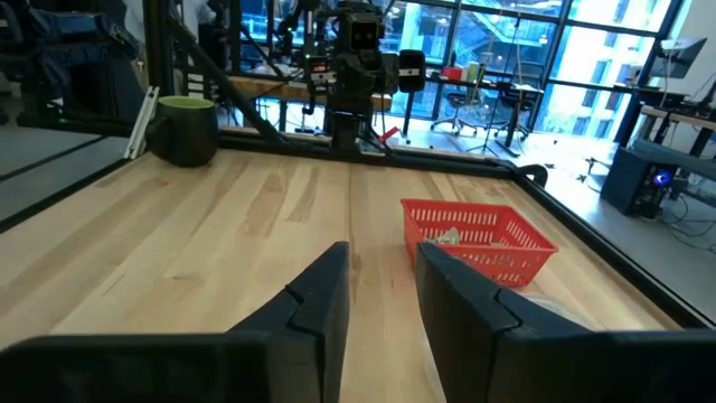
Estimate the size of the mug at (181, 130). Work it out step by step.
Actual size ≈ 11.4 cm
Endpoints: (181, 96), (181, 166)
Size in pixels = 166 − 96 = 70 px
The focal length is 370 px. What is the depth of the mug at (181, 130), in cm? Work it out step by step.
Distance from the camera = focal length × actual size ÷ size in pixels = 370 × 11.4 ÷ 70 = 60.3 cm
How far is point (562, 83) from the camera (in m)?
3.872
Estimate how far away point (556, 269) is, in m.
0.455
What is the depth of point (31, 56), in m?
0.674
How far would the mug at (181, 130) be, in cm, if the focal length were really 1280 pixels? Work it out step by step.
Distance from the camera = focal length × actual size ÷ size in pixels = 1280 × 11.4 ÷ 70 = 208.5 cm
